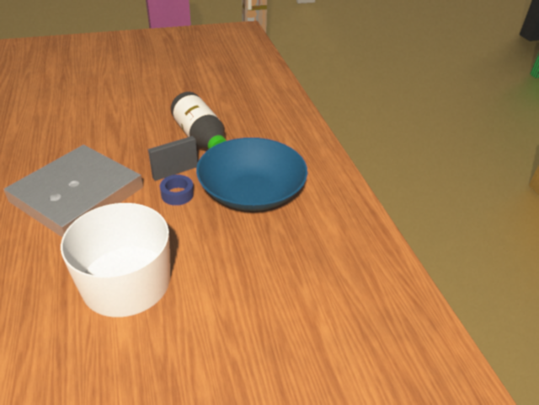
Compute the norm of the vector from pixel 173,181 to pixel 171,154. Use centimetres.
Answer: 4.1
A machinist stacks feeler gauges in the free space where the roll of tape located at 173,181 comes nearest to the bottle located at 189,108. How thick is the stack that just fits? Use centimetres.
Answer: 6.3
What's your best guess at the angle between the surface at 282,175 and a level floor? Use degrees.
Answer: 38
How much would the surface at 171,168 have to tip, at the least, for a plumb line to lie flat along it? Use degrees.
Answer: 0
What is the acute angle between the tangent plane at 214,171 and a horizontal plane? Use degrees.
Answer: 46
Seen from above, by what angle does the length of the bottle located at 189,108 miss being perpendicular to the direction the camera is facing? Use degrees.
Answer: 61
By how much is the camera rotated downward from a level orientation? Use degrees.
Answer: 41
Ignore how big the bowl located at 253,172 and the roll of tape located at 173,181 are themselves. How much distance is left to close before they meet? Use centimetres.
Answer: 1.7
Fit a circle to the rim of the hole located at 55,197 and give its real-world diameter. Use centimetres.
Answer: 1.5
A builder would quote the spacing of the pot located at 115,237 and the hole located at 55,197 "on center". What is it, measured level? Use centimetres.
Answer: 17.2
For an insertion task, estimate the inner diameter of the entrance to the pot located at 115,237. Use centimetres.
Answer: 11.3
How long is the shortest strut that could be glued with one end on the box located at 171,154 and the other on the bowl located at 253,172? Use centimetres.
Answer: 2.3
